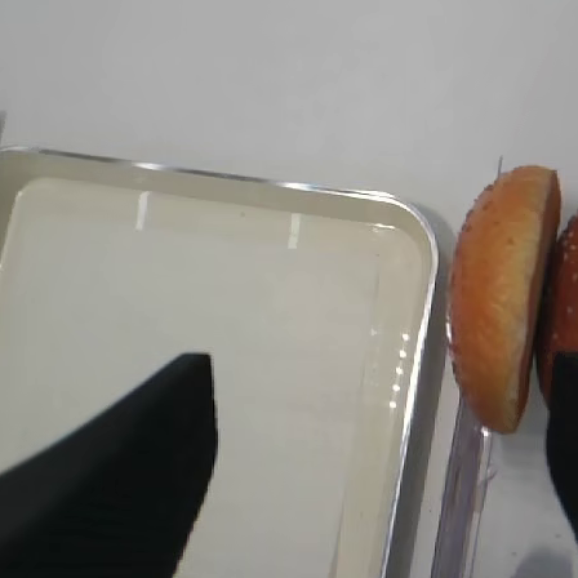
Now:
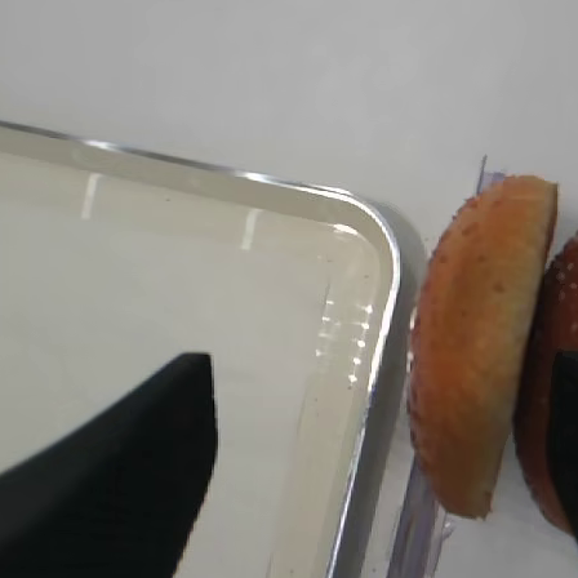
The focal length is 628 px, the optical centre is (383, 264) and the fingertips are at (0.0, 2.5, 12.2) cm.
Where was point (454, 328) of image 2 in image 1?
[479, 274]
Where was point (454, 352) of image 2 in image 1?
[480, 290]
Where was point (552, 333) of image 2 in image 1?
[560, 284]
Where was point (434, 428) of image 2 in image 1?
[469, 353]
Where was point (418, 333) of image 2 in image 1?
[453, 285]
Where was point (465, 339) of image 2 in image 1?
[487, 281]
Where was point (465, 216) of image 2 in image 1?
[483, 197]
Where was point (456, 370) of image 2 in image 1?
[482, 303]
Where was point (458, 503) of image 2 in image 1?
[493, 414]
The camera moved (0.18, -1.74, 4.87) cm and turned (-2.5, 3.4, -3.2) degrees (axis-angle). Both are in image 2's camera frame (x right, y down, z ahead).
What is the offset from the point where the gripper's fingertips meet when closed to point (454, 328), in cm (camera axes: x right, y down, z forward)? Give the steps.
In image 1: (479, 274)
Lens distortion: small
Corrected for the turn = (479, 274) rotated by (2.5, -3.4, 3.2) degrees = (441, 251)
Disparity in y = 251 − 328 = -77 px
Pixels from centre = 251 − 264 = -13 px
Depth = (focal length × move down − pixels from centre × move ahead) / disparity = (628 × (-1.74) − (-13) × 4.87) / (-77) = (-1092.72 − (-63.31)) / (-77) = -1029.41 / (-77) = 13.4 cm
Right of the camera = (x − centre x) × depth / focal length = (454 − 383) × 13.4 / 628 = 1.5 cm
Down from the camera = (y − centre y) × depth / focal length = (328 − 264) × 13.4 / 628 = 1.4 cm
Offset = (right, down, depth) − fingertips = (1.5, 1.4, 13.4) − (0.0, 2.5, 12.2) = (1.5, -1.1, 1.2) cm
Between the fingers? maybe
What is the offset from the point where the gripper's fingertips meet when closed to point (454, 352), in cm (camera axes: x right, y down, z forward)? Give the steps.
In image 1: (480, 290)
Lens distortion: small
Corrected for the turn = (480, 290) rotated by (2.5, -3.4, 3.2) degrees = (441, 267)
Disparity in y = 267 − 352 = -85 px
Pixels from centre = 267 − 264 = 3 px
Depth = (focal length × move down − pixels from centre × move ahead) / disparity = (628 × (-1.74) − 3 × 4.87) / (-85) = (-1092.72 − 14.61) / (-85) = -1107.33 / (-85) = 13.0 cm
Right of the camera = (x − centre x) × depth / focal length = (454 − 383) × 13.0 / 628 = 1.5 cm
Down from the camera = (y − centre y) × depth / focal length = (352 − 264) × 13.0 / 628 = 1.8 cm
Offset = (right, down, depth) − fingertips = (1.5, 1.8, 13.0) − (0.0, 2.5, 12.2) = (1.5, -0.7, 0.8) cm
Between the fingers? maybe
